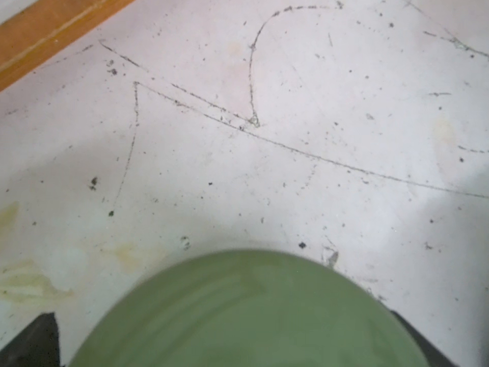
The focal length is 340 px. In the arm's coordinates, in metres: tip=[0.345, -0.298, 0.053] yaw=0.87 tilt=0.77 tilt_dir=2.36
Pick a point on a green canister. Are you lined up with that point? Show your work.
Green canister: at (237, 349)
Where the gripper would land if lowered straight down: (217, 332)
Error right in the picture ≈ 0.001 m
Error up in the picture ≈ 0.007 m, after correcting for the viewing angle (in raw pixels, the point is below the landing spot)
Picture right, in the arm's axes = (cos(yaw), sin(yaw)) = (cos(0.87), sin(0.87)) = (0.645, 0.764)
Picture up, in the arm's axes = (-sin(yaw), cos(yaw)) = (-0.764, 0.645)
Move = error right * picture right + error up * picture up = 0.001 * (0.645, 0.764) + 0.007 * (-0.764, 0.645) = (-0.005, 0.005) m
Goal = tip + move = (0.345, -0.298) + (-0.005, 0.005) = (0.340, -0.293) m
Distance to move = sqrt((-0.005)^2 + 0.005^2) = 0.007 m
Lined up (within 0.02 m)? 0.007 < 0.02, so yes
